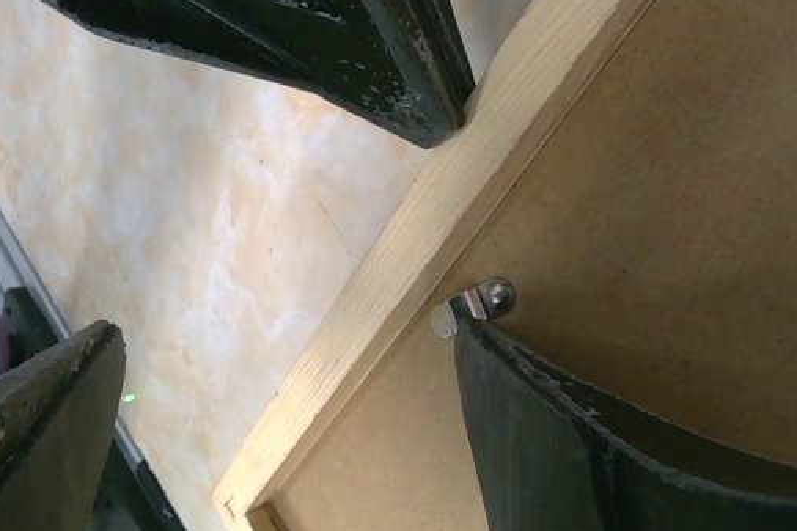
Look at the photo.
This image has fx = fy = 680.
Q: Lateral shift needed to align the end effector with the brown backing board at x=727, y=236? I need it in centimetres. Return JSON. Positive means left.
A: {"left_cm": -7.3}
